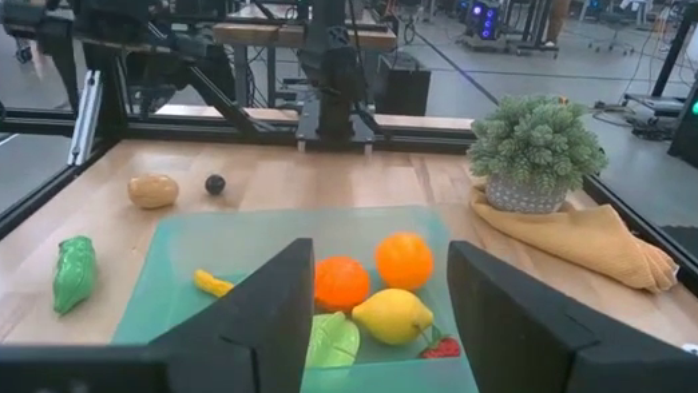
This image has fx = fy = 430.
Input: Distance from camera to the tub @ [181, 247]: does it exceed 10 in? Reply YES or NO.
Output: YES.
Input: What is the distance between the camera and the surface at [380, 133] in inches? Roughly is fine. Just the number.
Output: 28
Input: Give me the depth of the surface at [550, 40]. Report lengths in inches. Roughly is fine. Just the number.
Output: 199
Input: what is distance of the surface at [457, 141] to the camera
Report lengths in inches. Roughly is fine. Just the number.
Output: 29
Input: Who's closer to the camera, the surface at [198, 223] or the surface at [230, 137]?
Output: surface at [198, 223]
